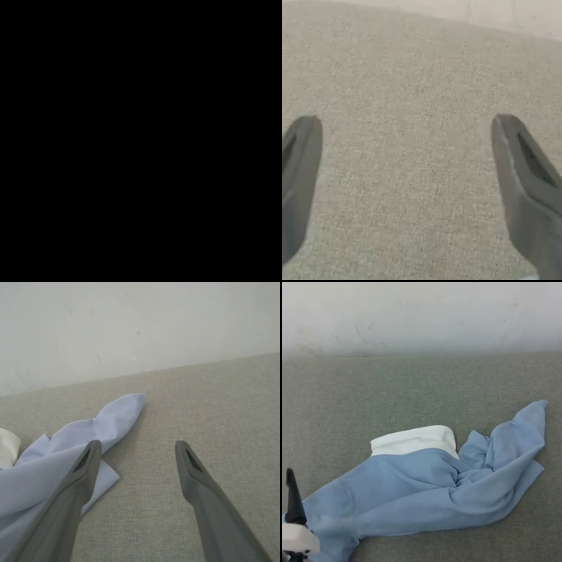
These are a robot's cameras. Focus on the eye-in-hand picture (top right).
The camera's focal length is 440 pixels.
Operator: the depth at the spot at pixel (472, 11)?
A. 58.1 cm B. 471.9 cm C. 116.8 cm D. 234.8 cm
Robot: A
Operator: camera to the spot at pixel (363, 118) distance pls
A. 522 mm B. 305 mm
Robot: B
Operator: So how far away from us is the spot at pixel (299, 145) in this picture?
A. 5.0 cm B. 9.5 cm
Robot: B
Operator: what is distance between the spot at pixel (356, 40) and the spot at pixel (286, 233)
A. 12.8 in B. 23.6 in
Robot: A
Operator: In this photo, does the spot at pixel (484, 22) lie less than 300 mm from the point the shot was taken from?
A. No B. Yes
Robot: A
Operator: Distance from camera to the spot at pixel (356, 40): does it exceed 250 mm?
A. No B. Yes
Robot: B
